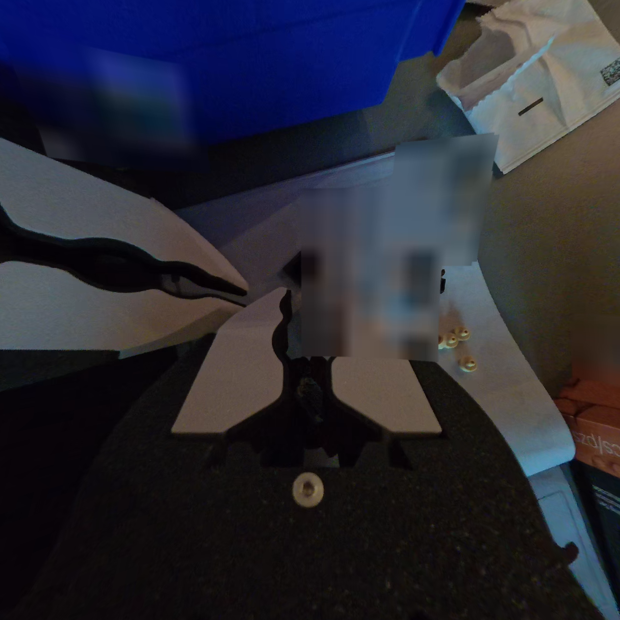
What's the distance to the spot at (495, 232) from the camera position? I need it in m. 0.153 m
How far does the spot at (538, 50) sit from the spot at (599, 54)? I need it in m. 0.086 m
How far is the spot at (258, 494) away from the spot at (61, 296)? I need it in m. 0.086 m
